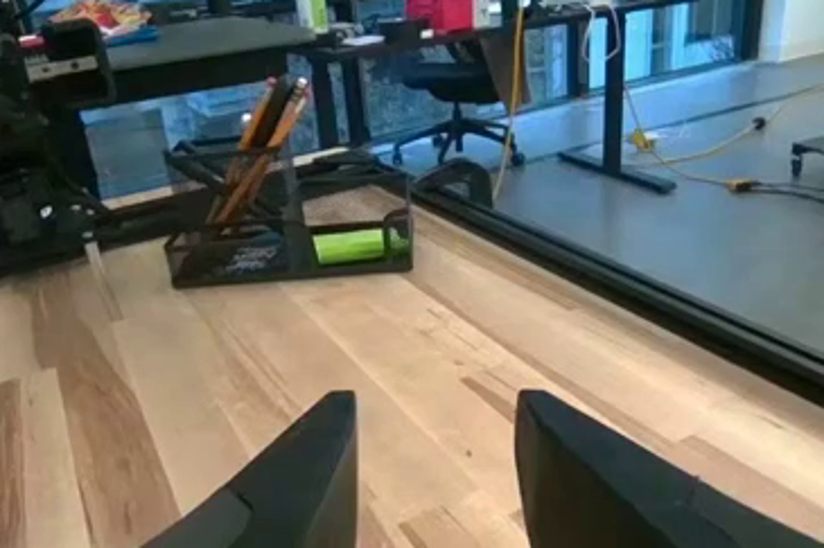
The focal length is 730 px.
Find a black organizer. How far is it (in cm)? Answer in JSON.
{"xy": [256, 249], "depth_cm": 61.6}
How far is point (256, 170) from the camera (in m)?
0.617
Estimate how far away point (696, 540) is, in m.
0.062
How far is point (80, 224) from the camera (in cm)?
69.5
